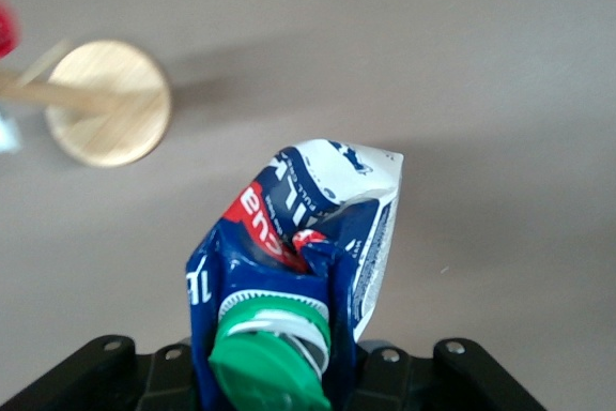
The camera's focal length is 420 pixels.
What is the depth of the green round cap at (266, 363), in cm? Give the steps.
Real size: about 2.3 cm
Edge pixels: (210, 363), (307, 363)
Size in the image = 307 - 210 = 97 px
Depth = focal length * real size / size in the image = 420 * 2.3 / 97 = 10.0 cm
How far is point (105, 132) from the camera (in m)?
0.422
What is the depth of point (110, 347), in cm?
10.2
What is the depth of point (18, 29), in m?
0.424
